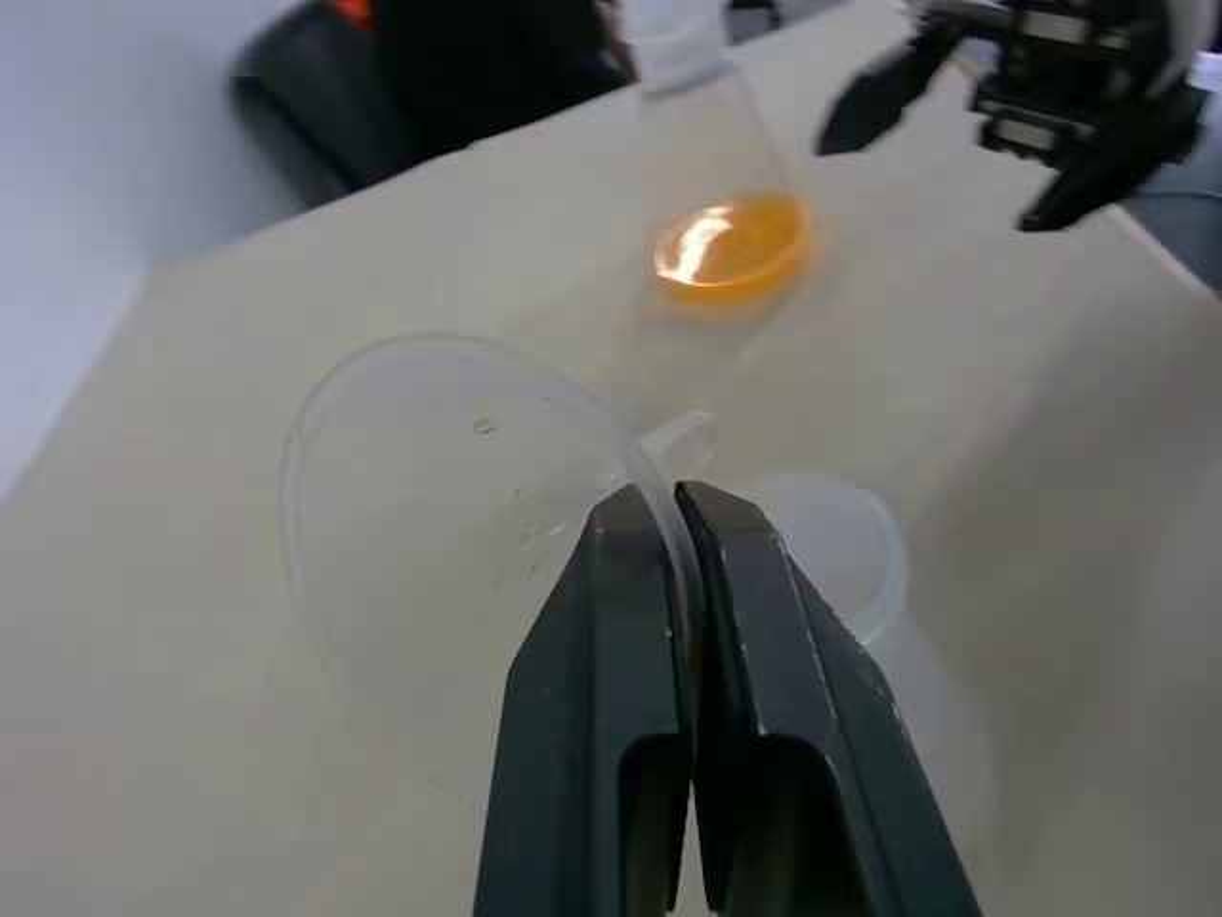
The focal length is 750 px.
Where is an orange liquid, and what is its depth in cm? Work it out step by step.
Location: (701, 258)
Opposite edges: (659, 277), (811, 227)
Size in the image = sqrt((811 - 659)^2 + (277 - 227)^2) = 160 px
Physical size: about 9.6 cm
Distance = focal length * physical size / size in the image = 750 * 9.6 / 160 = 45.0 cm
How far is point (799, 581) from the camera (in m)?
0.07
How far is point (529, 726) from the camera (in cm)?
6.1
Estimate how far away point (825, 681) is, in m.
0.06
